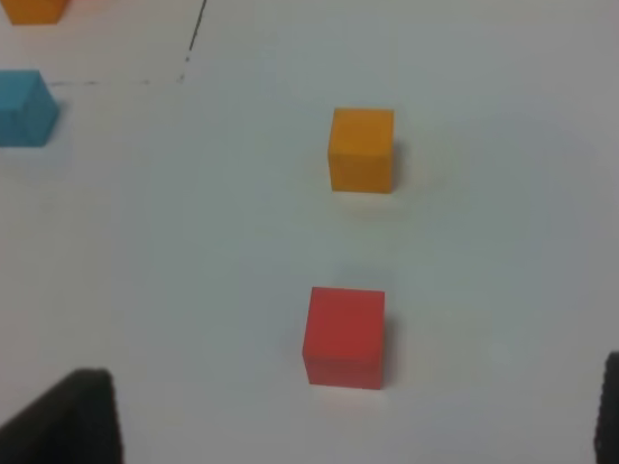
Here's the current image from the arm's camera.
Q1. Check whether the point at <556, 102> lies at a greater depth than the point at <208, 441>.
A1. Yep

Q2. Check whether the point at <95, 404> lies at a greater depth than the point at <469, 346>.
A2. Nope

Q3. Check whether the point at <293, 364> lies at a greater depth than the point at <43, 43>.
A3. Nope

